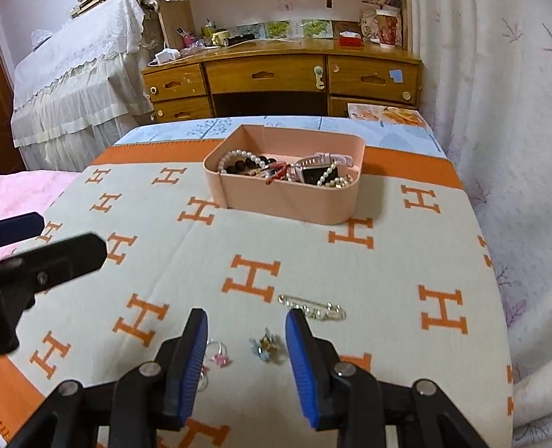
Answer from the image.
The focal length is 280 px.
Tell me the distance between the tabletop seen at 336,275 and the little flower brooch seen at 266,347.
The tabletop seen at 336,275 and the little flower brooch seen at 266,347 are 88 mm apart.
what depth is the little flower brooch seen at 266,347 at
The picture puts the little flower brooch seen at 266,347 at a depth of 193 mm.
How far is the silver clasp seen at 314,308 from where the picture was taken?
The silver clasp seen at 314,308 has a depth from the camera of 214 mm.
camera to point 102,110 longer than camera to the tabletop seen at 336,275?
Yes
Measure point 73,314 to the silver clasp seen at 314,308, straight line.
The estimated distance from the silver clasp seen at 314,308 to point 73,314 is 241 mm.
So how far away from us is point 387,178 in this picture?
Point 387,178 appears at a camera distance of 339 mm.
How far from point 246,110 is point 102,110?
The distance from point 102,110 to point 246,110 is 738 mm.
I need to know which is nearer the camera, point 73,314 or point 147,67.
In this photo, of point 73,314 and point 147,67, the one closer to the camera is point 73,314.
